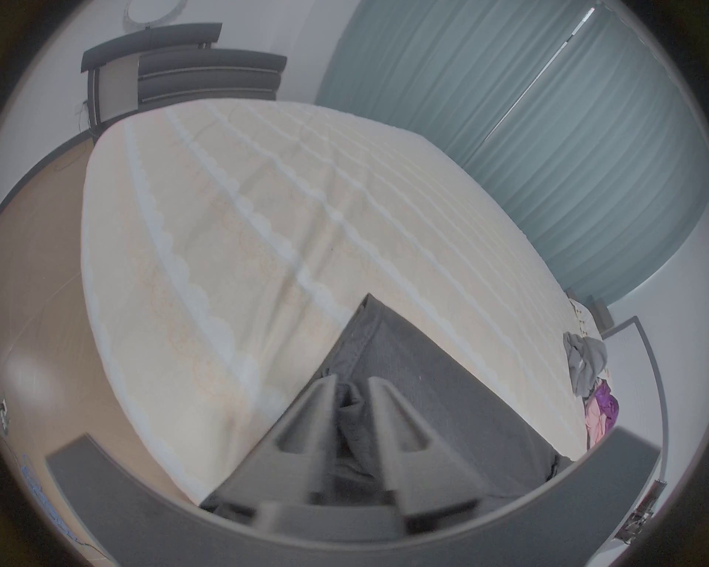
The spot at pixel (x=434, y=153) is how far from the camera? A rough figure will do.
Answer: I'd say 74 cm.
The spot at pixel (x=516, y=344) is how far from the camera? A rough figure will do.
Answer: I'd say 23 cm.
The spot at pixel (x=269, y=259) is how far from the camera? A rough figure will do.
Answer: I'd say 14 cm.
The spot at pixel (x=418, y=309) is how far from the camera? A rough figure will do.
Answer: I'd say 18 cm.
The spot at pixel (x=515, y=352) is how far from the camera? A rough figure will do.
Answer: I'd say 22 cm.
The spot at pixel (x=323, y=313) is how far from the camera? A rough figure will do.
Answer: I'd say 14 cm.
